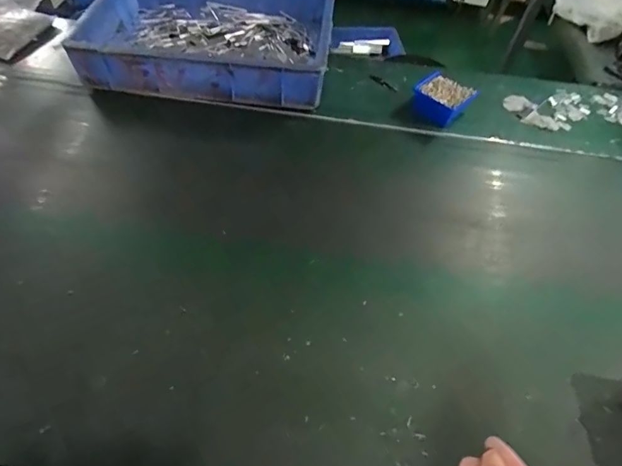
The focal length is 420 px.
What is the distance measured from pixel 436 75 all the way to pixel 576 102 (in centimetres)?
37.6

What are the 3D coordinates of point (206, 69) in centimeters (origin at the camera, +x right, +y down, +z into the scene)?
(-24.1, -37.7, 94.4)

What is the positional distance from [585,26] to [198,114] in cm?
114.2

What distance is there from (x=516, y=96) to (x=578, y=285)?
50.4cm

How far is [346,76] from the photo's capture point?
112.0 centimetres

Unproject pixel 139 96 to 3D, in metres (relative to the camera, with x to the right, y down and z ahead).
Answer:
(-0.416, -0.332, 0.997)

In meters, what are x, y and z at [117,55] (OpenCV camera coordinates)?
(-0.410, -0.378, 0.867)

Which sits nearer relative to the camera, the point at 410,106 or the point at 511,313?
the point at 410,106

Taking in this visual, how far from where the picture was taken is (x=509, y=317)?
112.5 cm

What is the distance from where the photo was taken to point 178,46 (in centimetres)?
99.2

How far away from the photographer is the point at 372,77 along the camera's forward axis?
1.113 m

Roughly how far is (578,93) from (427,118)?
44.6 centimetres

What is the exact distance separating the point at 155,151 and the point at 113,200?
0.162m

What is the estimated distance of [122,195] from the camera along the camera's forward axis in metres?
1.044

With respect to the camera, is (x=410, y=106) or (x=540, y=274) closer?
(x=410, y=106)

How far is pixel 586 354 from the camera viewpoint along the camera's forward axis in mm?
1049

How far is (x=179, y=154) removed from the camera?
106.4 centimetres

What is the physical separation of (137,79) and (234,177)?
32.8cm

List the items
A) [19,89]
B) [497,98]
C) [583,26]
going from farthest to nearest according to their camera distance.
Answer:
[583,26], [497,98], [19,89]

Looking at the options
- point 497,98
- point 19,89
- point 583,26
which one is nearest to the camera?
point 19,89

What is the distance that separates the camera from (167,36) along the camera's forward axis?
1.041m

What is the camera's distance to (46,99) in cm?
94.9

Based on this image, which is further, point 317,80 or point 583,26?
point 583,26
